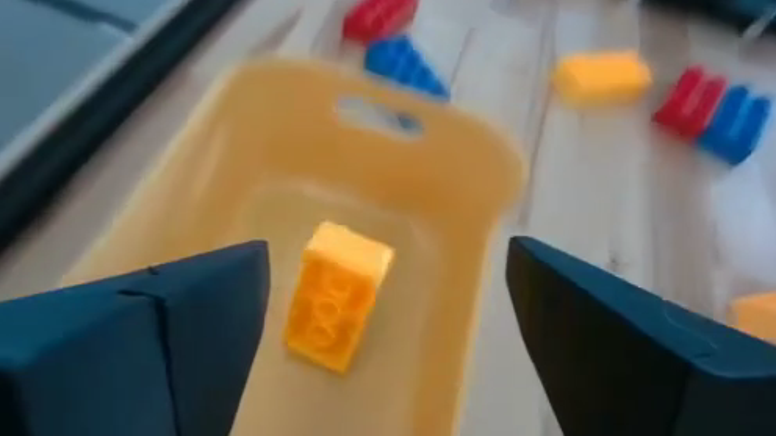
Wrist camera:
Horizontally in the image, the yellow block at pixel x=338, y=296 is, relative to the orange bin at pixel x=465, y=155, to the left.
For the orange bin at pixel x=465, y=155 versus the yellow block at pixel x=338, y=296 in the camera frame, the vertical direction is up.
